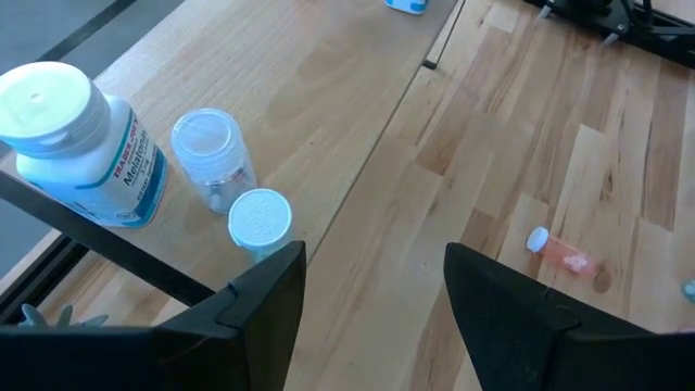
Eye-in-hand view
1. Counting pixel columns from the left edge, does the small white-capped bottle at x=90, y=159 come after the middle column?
No.
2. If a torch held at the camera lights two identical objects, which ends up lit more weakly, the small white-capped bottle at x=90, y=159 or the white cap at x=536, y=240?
The white cap.
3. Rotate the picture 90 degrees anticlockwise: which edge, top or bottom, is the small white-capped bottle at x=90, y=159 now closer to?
Bottom.
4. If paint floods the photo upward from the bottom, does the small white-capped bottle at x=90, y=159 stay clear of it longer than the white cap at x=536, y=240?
Yes.
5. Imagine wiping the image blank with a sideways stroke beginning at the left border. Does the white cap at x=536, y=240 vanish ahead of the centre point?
No.
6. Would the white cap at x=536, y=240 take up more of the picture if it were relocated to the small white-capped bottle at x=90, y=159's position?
Yes.
